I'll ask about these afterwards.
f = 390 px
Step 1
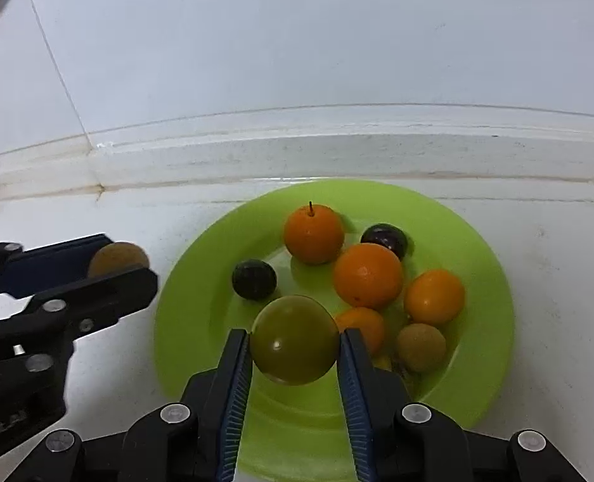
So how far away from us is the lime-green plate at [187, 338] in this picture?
I'd estimate 22.3 centimetres.
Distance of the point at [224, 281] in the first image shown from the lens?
The depth is 25.6 centimetres.
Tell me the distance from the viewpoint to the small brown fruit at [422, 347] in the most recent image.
Around 18.8 centimetres.
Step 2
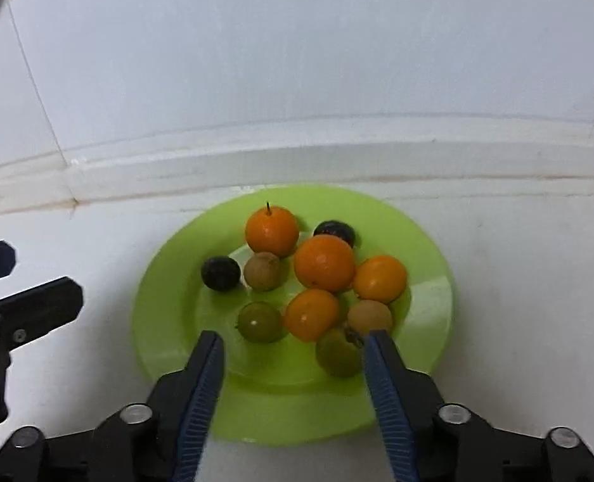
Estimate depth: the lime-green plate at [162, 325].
Looks like 24.6 centimetres.
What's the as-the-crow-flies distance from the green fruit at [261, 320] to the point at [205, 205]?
Roughly 16.7 centimetres in a straight line.
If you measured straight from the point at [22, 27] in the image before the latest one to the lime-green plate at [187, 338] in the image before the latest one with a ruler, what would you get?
About 32.3 centimetres apart.
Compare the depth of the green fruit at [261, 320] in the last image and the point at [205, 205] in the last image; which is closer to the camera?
The green fruit at [261, 320] in the last image, I think.
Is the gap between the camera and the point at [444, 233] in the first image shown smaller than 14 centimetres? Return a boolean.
false
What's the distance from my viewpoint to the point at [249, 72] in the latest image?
31.0 centimetres or so.
